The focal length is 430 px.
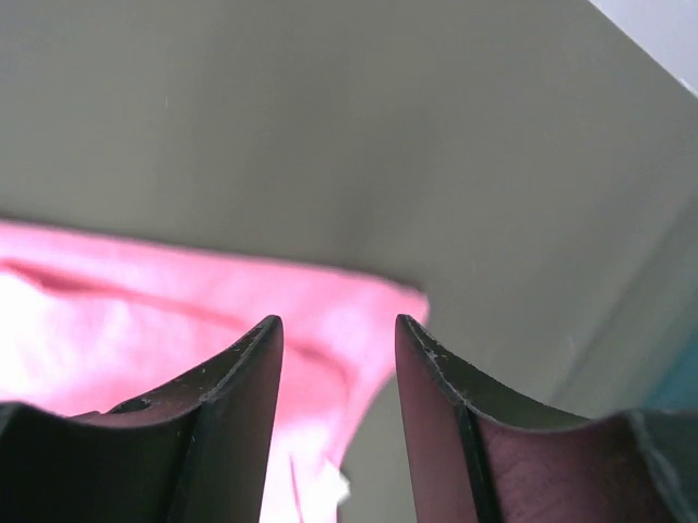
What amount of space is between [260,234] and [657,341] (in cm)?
24.0

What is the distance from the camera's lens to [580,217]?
0.769ft

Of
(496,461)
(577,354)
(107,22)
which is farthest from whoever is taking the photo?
(577,354)

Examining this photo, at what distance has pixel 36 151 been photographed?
194mm

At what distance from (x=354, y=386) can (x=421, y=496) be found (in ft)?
0.43

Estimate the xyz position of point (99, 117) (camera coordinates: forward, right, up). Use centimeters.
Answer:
(19.5, -11.5, 6.8)

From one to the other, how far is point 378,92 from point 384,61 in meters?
0.01

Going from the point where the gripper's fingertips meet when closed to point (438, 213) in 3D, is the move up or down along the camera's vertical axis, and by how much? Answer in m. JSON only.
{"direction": "up", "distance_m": 0.047}

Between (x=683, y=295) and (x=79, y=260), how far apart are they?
331 mm

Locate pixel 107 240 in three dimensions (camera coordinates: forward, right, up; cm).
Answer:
(20.1, -11.4, 1.2)

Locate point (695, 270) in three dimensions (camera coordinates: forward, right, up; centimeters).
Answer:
(24.9, 20.4, -0.3)

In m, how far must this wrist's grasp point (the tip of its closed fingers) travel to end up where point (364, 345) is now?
0.08

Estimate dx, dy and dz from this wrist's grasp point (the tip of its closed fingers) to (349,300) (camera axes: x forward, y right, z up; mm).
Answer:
(72, 4, 2)

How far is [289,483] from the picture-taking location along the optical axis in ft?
0.75

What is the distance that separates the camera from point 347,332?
0.732 ft

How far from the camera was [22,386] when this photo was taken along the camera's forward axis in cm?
19.8

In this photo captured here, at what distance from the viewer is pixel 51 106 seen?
192 mm

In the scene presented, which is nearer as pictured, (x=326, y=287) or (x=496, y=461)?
(x=496, y=461)

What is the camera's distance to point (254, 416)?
0.323 ft

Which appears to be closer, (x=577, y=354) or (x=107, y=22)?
(x=107, y=22)

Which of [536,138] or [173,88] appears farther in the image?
[536,138]

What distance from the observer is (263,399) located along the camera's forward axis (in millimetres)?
110

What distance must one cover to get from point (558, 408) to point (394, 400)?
10.2 centimetres

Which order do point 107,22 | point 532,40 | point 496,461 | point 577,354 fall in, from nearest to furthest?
point 496,461
point 107,22
point 532,40
point 577,354

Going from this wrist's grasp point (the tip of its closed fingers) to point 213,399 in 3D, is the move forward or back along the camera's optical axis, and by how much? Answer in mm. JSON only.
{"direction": "back", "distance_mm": 73}

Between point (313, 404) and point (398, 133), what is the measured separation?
0.15 metres

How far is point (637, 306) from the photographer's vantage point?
9.76 inches
